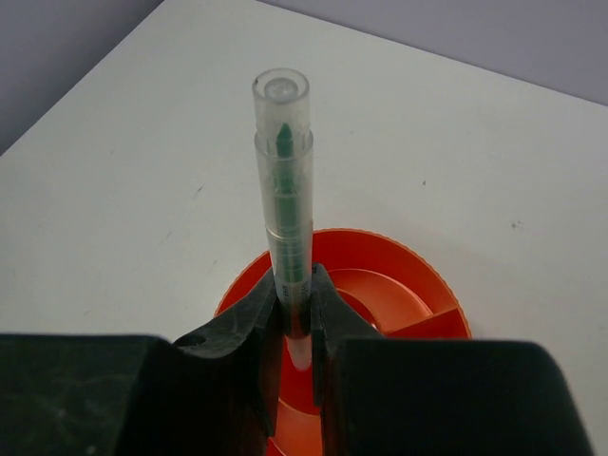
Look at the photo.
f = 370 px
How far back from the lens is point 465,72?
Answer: 0.377m.
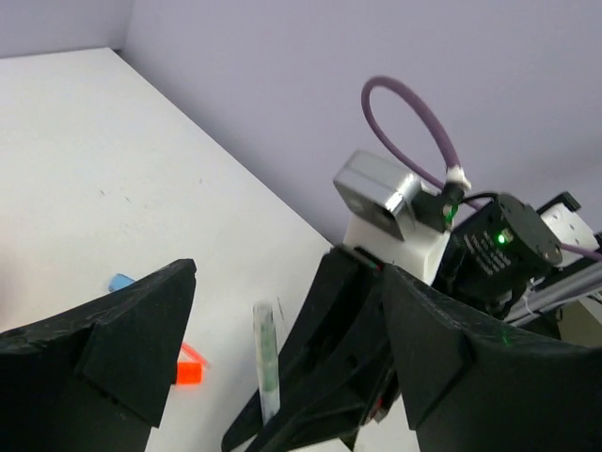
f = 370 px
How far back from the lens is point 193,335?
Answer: 0.505m.
